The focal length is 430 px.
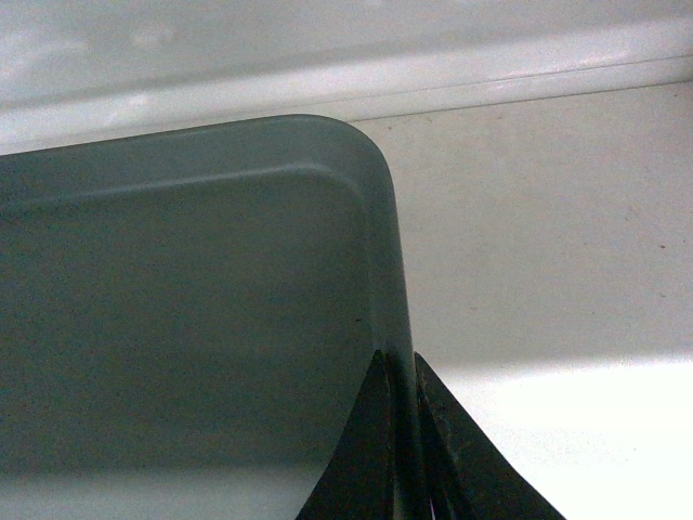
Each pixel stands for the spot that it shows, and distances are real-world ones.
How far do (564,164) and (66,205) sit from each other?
0.895 ft

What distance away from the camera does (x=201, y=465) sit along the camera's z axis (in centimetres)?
10.0

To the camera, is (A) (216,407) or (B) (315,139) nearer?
(A) (216,407)

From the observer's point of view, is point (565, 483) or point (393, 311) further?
point (565, 483)

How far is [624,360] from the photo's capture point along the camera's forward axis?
20.1 cm

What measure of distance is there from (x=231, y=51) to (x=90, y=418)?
26.2cm

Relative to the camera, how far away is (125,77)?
309 millimetres

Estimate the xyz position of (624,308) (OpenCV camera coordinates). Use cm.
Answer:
(13.5, 2.0, 21.6)

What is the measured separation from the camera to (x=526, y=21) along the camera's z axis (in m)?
0.28

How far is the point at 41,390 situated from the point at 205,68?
0.26 m

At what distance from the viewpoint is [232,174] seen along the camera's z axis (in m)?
0.15

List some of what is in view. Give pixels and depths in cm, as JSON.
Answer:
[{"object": "tray", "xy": [196, 314], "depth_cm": 12.4}]

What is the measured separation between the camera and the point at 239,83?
0.31 metres

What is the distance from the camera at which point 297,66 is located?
0.30m

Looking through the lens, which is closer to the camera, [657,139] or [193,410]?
[193,410]

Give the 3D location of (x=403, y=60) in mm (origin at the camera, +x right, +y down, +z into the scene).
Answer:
(34, -144, 299)

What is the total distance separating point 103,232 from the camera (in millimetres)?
148

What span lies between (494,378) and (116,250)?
16.8 centimetres
